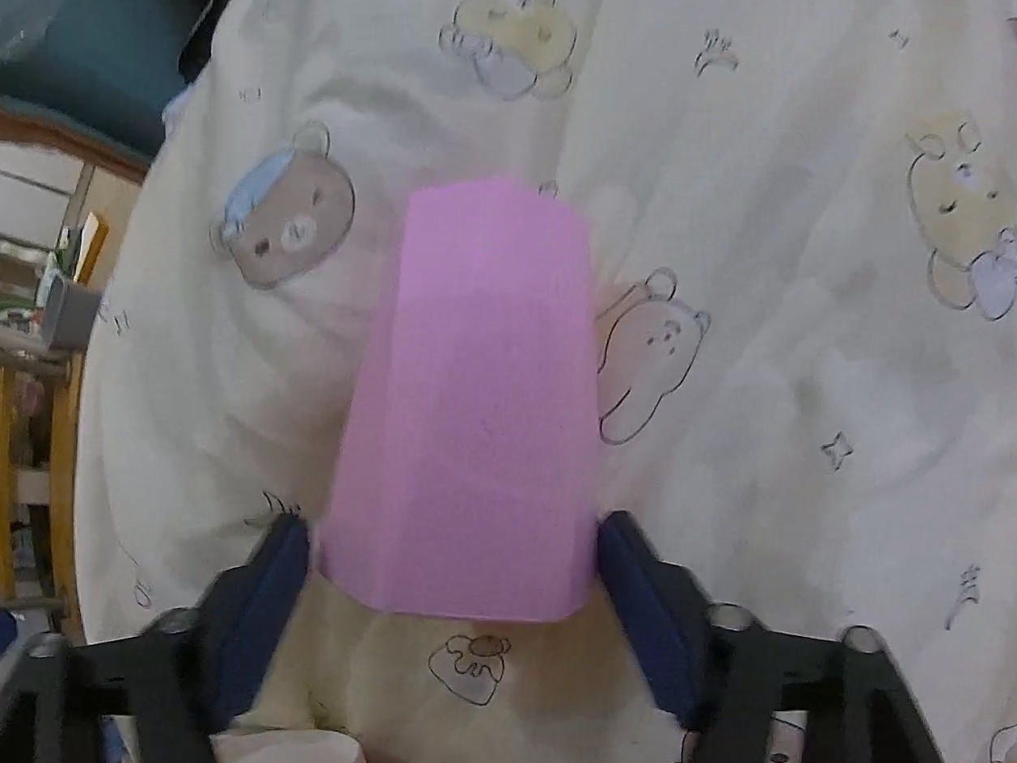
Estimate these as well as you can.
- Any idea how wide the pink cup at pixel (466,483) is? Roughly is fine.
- 54mm.
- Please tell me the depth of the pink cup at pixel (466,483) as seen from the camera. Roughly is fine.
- 96mm.
